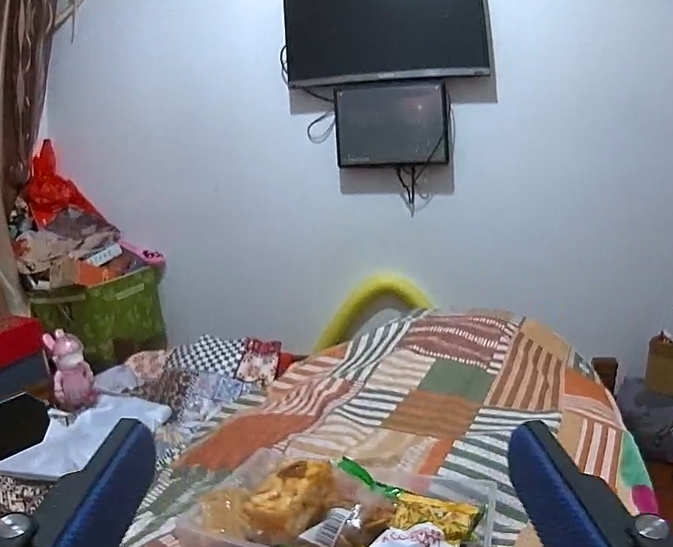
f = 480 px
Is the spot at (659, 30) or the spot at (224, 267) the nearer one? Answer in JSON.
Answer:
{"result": "spot at (659, 30)"}
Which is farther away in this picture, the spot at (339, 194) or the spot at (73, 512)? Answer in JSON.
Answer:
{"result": "spot at (339, 194)"}
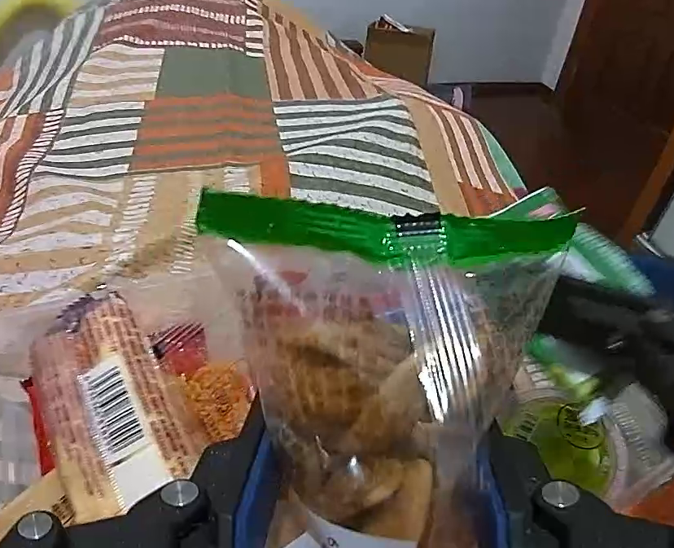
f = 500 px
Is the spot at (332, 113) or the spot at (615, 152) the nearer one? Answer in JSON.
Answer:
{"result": "spot at (332, 113)"}
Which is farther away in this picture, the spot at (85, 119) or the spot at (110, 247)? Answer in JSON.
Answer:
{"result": "spot at (85, 119)"}
